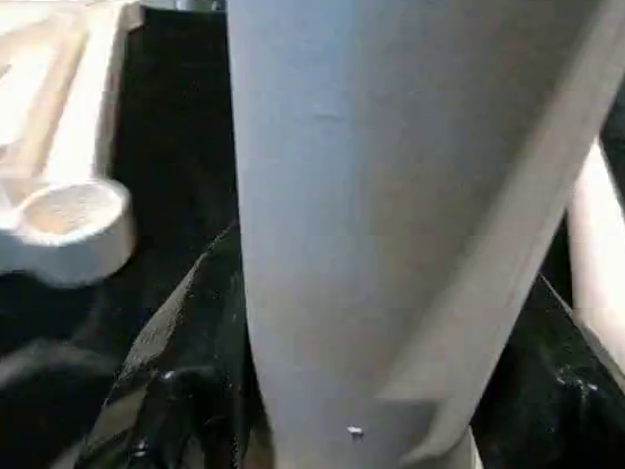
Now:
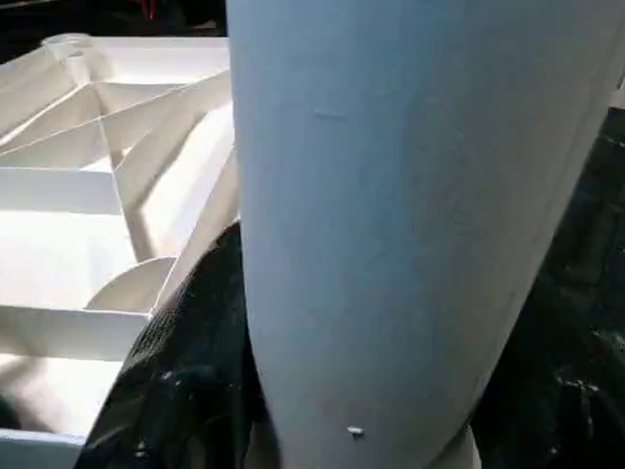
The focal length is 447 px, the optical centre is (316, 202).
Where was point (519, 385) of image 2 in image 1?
on the gripper
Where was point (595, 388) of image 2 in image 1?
on the gripper
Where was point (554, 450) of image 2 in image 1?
on the gripper
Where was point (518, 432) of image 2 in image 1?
on the gripper
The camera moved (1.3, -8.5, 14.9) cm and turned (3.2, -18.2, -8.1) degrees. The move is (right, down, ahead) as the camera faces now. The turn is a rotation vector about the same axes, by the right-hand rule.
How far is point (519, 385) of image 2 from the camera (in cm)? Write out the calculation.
Match in image 1: it moves with the camera, so can't triangulate
Depth by eye ≈ 6.7 cm
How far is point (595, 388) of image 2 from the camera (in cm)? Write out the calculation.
Match in image 1: it moves with the camera, so can't triangulate
Depth by eye ≈ 6.0 cm
